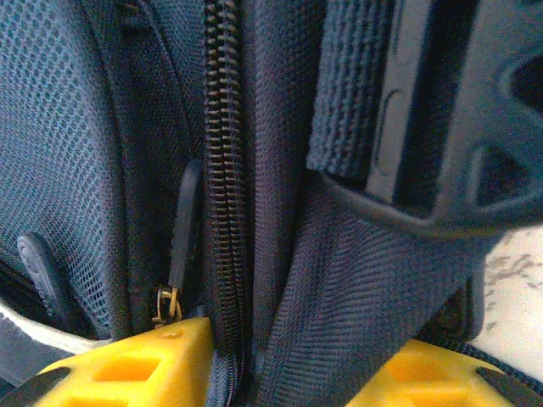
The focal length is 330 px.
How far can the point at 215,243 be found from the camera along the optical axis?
0.078m

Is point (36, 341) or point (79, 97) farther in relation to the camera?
point (36, 341)

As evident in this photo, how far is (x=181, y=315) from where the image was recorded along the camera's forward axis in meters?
0.089

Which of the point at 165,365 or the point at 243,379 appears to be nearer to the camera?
the point at 165,365

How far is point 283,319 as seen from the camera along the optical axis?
0.068 meters

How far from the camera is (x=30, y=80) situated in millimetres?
69

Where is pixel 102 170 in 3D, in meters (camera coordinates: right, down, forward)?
(-0.037, -0.007, 0.072)

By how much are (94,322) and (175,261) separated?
31 mm

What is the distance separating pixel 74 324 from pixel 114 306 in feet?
0.072

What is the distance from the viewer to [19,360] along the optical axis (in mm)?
110

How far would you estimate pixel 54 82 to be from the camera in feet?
0.222

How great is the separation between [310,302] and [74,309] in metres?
0.070

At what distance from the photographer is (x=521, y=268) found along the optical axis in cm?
6.5

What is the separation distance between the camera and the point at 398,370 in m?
0.071

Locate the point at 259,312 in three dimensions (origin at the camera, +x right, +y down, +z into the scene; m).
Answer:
(-0.003, 0.024, 0.074)

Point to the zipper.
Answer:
(222, 212)

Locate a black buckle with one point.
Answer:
(441, 127)

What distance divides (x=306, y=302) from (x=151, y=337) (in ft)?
0.127
